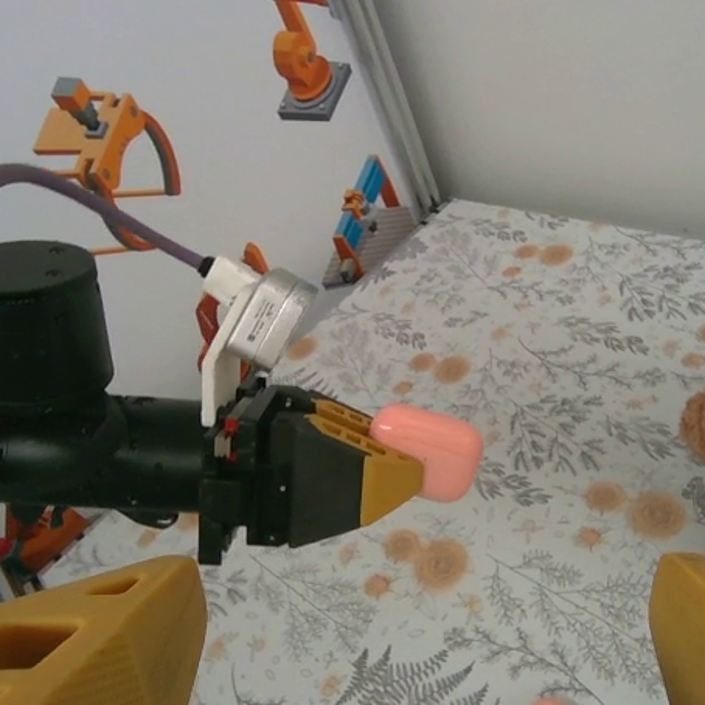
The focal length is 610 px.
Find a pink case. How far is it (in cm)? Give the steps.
Position in the image: (441, 441)
Opposite edges: (369, 434), (477, 470)
Span in the image = √((477 − 369)² + (470 − 434)²) = 114 px
Real span ≈ 5.8 cm
Depth = focal length × real span ÷ span in the image = 610 × 5.8 ÷ 114 = 31.0 cm
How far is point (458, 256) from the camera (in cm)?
79.9
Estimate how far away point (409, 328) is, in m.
0.729
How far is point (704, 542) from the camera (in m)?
0.440
